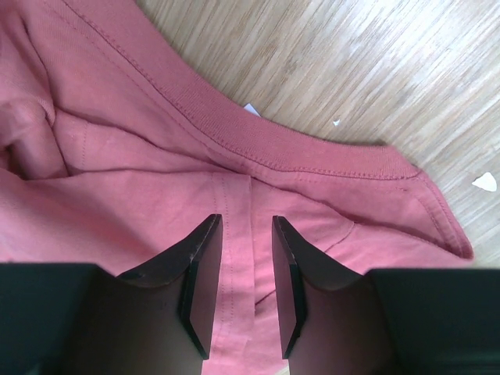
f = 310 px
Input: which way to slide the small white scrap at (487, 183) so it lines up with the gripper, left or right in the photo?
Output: left
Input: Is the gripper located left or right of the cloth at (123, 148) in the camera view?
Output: right
